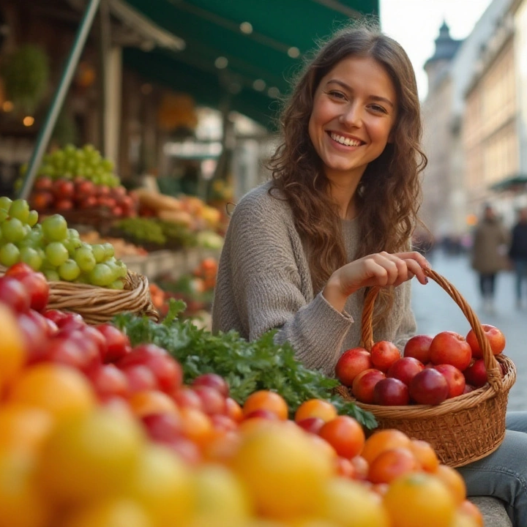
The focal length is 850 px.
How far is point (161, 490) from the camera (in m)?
1.001
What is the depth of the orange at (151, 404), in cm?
133.6
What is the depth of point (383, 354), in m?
2.508
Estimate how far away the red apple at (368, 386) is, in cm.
235.9
